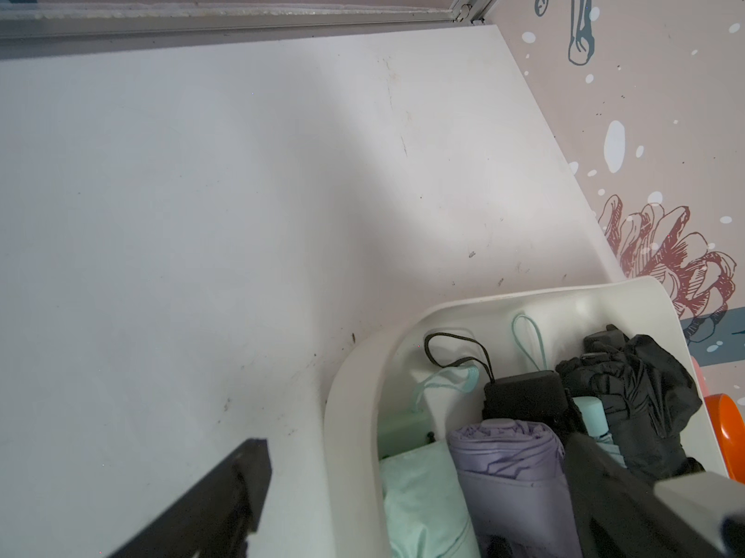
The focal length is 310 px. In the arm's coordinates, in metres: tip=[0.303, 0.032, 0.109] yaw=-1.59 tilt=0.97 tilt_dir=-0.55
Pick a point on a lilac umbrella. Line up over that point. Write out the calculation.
Lilac umbrella: at (504, 464)
Going straight down, the gripper lands at: (374, 438)
Gap right in the picture: about 0.100 m
Gap up in the picture: about -0.023 m
Picture right, in the arm's axes = (cos(yaw), sin(yaw)) = (cos(-1.59), sin(-1.59)) = (-0.019, -1.000)
Picture up, in the arm's axes = (-sin(yaw), cos(yaw)) = (1.000, -0.019)
Move = gap right * picture right + gap up * picture up = 0.100 * (-0.019, -1.000) + (-0.023) * (1.000, -0.019) = (-0.025, -0.100) m
Target = tip + move = (0.303, 0.032) + (-0.025, -0.100) = (0.278, -0.068) m
Distance to move = sqrt((-0.025)^2 + (-0.100)^2) = 0.103 m
Lined up to begin with (within 0.02 m)? 0.103 >= 0.02, so no
